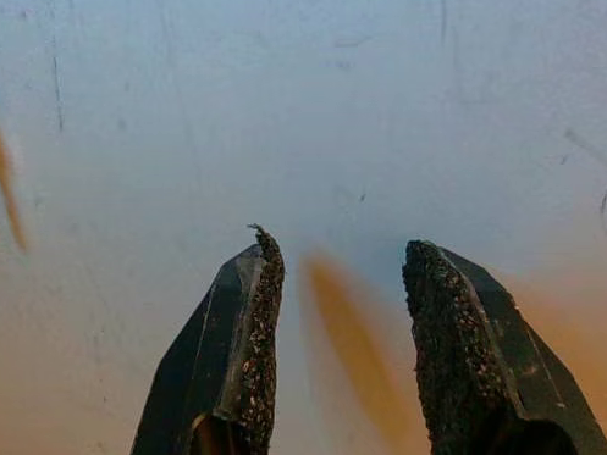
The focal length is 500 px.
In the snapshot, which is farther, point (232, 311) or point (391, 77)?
point (391, 77)

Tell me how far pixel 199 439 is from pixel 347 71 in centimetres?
8.0

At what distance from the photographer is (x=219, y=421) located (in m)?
0.067

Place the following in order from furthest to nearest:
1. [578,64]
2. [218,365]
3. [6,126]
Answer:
1. [6,126]
2. [578,64]
3. [218,365]

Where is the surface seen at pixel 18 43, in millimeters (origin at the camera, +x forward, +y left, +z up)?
(135, 80, 52)

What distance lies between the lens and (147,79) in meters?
0.129

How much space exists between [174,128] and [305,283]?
55 millimetres

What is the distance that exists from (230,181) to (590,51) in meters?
0.087

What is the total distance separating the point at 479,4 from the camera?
0.313ft

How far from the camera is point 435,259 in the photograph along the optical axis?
0.331 feet

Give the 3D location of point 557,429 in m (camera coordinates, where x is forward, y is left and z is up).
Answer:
(0.065, -0.033, -0.026)

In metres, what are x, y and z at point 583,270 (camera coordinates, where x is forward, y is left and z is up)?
(0.107, -0.060, -0.009)

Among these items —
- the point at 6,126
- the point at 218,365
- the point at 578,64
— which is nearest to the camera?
the point at 218,365

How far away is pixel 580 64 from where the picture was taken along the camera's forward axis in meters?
0.094

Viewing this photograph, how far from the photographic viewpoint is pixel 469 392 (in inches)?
2.89

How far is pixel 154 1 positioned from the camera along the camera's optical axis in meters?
0.120

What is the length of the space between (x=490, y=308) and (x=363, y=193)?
4.5 cm

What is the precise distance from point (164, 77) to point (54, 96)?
0.121 feet

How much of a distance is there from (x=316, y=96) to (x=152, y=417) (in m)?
0.077

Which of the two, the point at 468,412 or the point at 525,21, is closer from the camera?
the point at 468,412

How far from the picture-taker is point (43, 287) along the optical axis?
17.4 centimetres

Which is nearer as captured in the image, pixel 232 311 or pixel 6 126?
pixel 232 311

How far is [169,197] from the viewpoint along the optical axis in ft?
0.462
